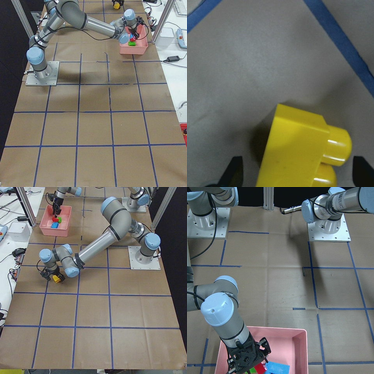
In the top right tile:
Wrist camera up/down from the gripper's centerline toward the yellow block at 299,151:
up
